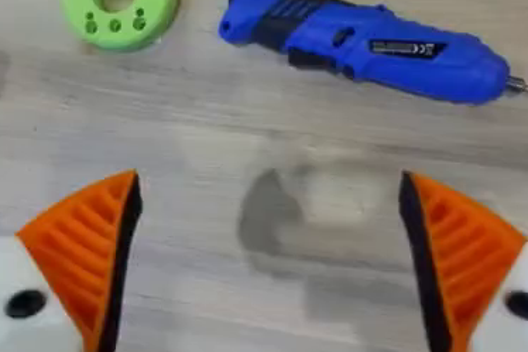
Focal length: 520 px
Measured end to end, the blue screwdriver is approximately 22.1 cm.
From the lens, the blue screwdriver is about 35.4 cm away.
The real width of the blue screwdriver is roughly 5.1 cm.
